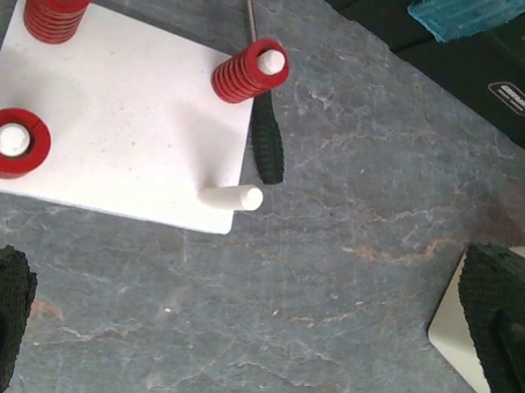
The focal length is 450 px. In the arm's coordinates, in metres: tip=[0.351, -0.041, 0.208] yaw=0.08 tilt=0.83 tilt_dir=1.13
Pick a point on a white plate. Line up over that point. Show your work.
White plate: pixel (127, 127)
Going straight down, the gripper lands at: (94, 263)
Gap right in the image: about 0.013 m
Gap up in the image: about 0.082 m
Image right, in the arm's axes = (cos(yaw), sin(yaw)) = (cos(0.08), sin(0.08)) = (0.997, 0.080)
Image up, in the arm's axes = (-sin(yaw), cos(yaw)) = (-0.080, 0.997)
Move = gap right * image right + gap up * image up = 0.013 * (0.997, 0.080) + 0.082 * (-0.080, 0.997) = (0.006, 0.083) m
New position = tip + move = (0.351, -0.041) + (0.006, 0.083) = (0.357, 0.042) m
Distance to move = sqrt(0.006^2 + 0.083^2) = 0.083 m
Lined up already (within 0.02 m)? 0.083 >= 0.02, so no
